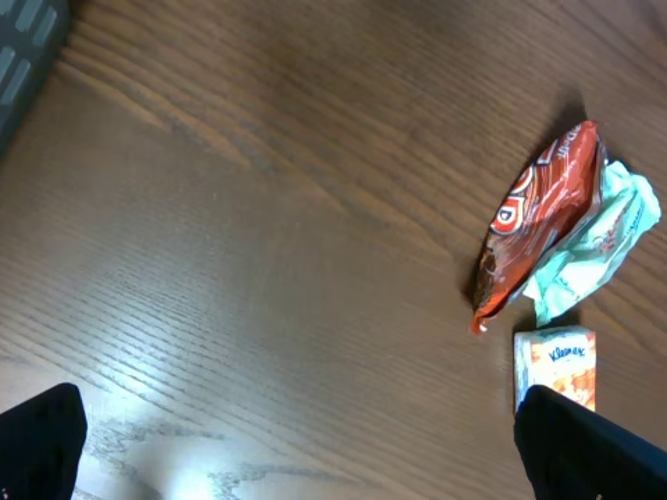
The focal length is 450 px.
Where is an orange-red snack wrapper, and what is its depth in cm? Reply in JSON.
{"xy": [553, 199], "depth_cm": 31.1}
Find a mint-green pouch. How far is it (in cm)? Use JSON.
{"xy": [578, 265], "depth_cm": 30.1}
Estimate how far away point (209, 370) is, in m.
0.32
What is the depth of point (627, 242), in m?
0.31
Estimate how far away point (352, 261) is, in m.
0.33
